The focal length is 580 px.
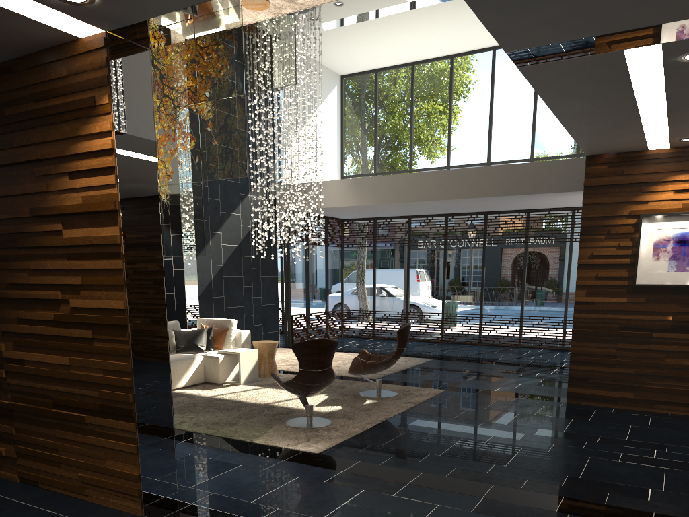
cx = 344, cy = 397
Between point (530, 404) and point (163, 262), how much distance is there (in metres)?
4.79

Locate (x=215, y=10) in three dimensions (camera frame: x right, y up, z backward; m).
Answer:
(-0.64, 1.93, -2.89)

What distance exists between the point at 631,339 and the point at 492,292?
20.0 ft

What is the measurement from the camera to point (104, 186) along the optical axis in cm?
335

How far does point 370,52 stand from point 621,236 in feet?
26.2

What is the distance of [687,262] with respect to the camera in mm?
6109

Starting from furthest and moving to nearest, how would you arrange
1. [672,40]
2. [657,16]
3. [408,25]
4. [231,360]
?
1. [408,25]
2. [231,360]
3. [672,40]
4. [657,16]

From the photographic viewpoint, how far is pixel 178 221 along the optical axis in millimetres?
4733

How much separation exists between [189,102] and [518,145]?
8997 mm

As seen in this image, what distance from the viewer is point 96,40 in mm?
3157

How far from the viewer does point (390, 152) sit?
1296 cm

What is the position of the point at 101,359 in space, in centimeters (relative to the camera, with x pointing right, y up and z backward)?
(-152, 24, -364)

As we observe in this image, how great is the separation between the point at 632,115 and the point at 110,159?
4.13 meters

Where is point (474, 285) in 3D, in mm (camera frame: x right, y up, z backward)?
(2821, 2429, -12569)

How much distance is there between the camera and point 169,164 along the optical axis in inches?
184

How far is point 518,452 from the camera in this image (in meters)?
5.04

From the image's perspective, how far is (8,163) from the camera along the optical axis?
3708 millimetres

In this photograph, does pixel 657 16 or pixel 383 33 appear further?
pixel 383 33

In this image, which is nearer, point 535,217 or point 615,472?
point 615,472

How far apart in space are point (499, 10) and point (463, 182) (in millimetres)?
7453

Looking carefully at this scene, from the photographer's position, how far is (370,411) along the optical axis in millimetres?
6512

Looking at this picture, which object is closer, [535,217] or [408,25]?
[408,25]

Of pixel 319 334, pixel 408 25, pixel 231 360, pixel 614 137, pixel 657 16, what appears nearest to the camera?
pixel 657 16
